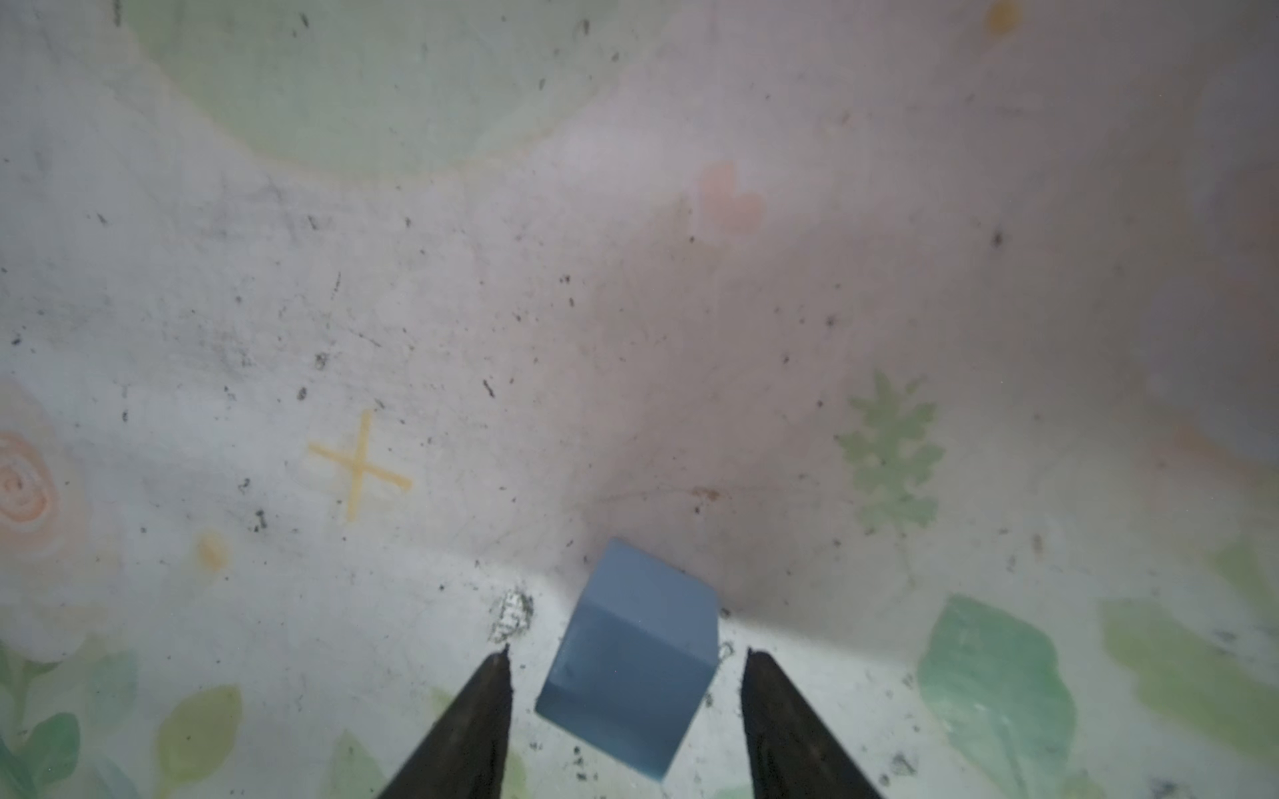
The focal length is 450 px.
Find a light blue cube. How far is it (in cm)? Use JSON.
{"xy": [637, 658], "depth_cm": 8.9}
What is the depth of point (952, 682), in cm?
10.8
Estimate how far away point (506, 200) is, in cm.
11.0
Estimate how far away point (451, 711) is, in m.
0.076
